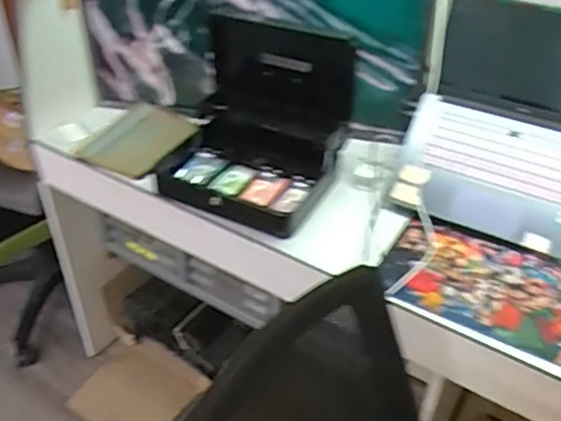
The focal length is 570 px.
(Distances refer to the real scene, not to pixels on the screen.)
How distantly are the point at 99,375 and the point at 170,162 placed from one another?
764 mm

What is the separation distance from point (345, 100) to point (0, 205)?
0.862 meters

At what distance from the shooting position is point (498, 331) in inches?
33.32

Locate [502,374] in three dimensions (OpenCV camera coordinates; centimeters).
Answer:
(34.5, 25.5, 89.2)

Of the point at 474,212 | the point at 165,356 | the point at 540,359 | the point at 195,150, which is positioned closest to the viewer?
the point at 540,359

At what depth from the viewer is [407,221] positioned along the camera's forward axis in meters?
1.042

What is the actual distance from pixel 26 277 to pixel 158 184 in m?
0.746

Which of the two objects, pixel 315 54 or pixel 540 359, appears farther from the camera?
pixel 315 54

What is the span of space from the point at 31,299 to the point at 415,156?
124.1cm

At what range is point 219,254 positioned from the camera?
1056mm

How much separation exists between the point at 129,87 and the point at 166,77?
3.59 inches

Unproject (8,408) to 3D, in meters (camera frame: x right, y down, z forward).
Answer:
(-0.704, 0.512, 1.487)

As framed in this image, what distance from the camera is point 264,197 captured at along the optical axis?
3.550ft

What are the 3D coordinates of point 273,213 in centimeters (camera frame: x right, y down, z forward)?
(-1.2, 0.4, 100.9)

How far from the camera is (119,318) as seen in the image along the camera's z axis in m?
1.691

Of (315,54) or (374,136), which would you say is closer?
(315,54)

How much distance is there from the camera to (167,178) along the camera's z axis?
1122 mm

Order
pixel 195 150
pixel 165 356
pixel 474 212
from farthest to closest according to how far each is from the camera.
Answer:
pixel 165 356
pixel 195 150
pixel 474 212

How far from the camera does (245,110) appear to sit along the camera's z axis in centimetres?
116.0

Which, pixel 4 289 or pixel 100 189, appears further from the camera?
pixel 4 289

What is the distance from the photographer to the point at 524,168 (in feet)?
3.334

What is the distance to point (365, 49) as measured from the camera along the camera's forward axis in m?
1.107

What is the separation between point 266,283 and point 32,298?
0.962m
